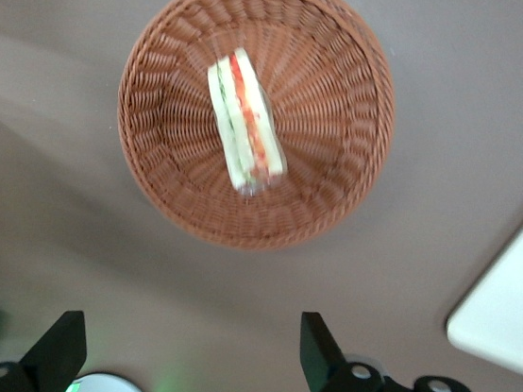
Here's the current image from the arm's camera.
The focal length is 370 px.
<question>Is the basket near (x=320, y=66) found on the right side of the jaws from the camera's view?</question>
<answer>yep</answer>
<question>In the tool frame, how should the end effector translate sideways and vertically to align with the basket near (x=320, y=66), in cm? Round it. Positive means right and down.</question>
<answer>12, -16</answer>
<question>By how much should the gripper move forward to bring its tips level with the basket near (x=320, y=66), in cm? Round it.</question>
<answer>26</answer>
